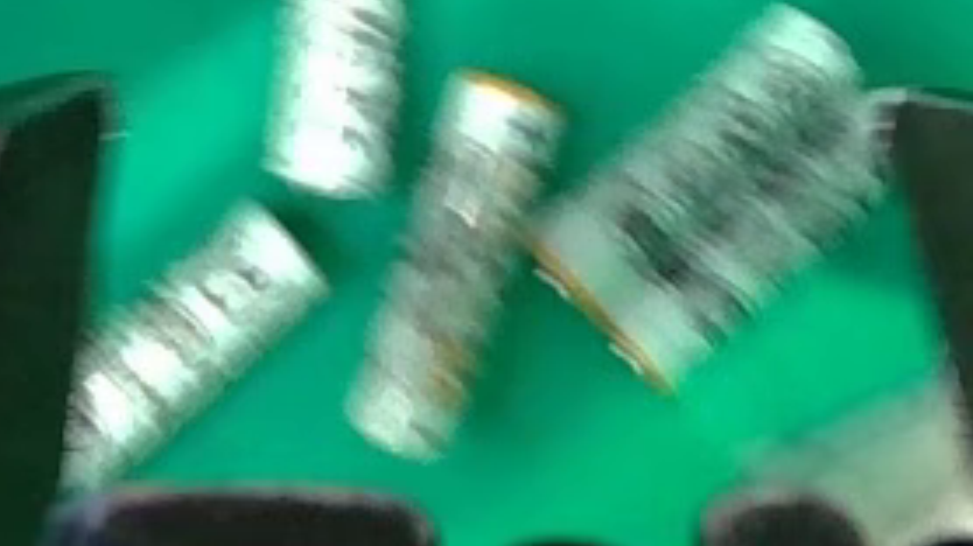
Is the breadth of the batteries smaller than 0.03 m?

Yep

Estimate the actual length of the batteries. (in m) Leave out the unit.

0.048

